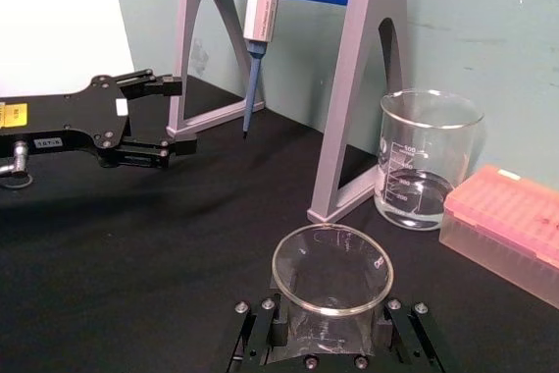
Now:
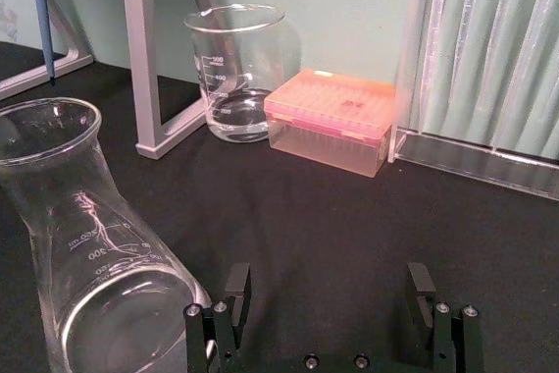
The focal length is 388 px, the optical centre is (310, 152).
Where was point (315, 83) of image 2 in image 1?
[499, 185]
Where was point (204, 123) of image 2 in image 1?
[370, 197]
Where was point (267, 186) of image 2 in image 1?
[438, 291]
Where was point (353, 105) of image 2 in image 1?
[548, 223]
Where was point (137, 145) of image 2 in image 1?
[309, 211]
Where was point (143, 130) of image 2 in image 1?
[319, 199]
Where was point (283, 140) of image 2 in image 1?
[454, 238]
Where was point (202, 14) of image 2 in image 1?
[393, 95]
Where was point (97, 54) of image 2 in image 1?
[267, 101]
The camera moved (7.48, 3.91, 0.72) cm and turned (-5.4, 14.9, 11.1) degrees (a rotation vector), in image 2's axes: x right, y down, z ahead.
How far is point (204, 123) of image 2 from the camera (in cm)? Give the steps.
Match in image 1: (370, 197)
Lens distortion: small
Without the rotation = (370, 197) rotated by (5.4, -14.9, -11.1) degrees = (273, 158)
Parallax in x = 273 - 204 = 69 px
Pixels from centre = 273 - 310 = -37 px
Depth = (focal length * move right - pixels from centre * move ahead) / parallax = (388 * 7.48 - (-37) * 0.72) / 69 = (2902.24 - (-26.64)) / 69 = 2928.88 / 69 = 42.4 cm
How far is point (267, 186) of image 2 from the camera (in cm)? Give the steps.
Match in image 1: (438, 291)
Lens distortion: small
Without the rotation = (438, 291) rotated by (5.4, -14.9, -11.1) degrees = (350, 229)
Parallax in x = 350 - 267 = 83 px
Pixels from centre = 350 - 310 = 40 px
Depth = (focal length * move right - pixels from centre * move ahead) / parallax = (388 * 7.48 - 40 * 0.72) / 83 = (2902.24 - 28.8) / 83 = 2873.44 / 83 = 34.6 cm
